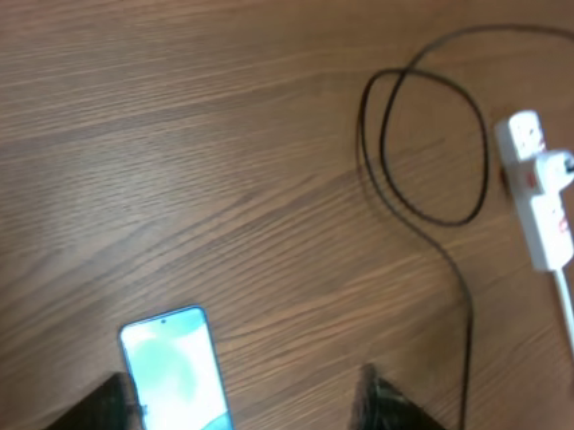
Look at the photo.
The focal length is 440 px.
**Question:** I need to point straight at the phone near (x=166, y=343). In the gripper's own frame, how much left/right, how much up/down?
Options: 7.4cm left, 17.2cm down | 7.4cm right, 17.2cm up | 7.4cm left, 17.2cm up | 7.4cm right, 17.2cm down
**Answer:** 7.4cm left, 17.2cm down

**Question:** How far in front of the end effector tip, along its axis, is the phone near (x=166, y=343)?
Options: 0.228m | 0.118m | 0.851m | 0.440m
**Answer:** 0.228m

